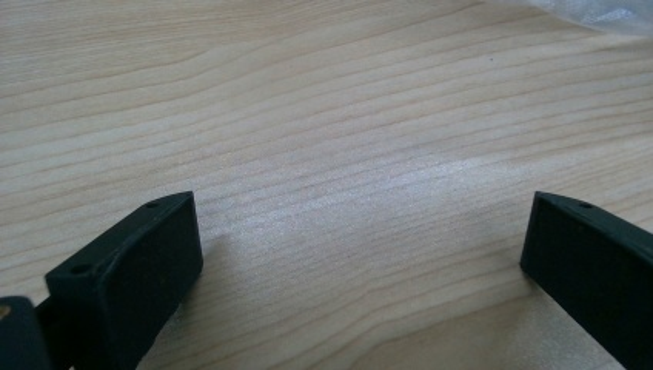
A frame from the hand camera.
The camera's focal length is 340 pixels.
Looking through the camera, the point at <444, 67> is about 158 mm away.
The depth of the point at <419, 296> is 98 mm.
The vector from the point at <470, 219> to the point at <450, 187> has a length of 14 mm.
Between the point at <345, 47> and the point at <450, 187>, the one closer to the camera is the point at <450, 187>.
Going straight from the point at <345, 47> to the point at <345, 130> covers 51 mm.
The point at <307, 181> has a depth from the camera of 119 mm.
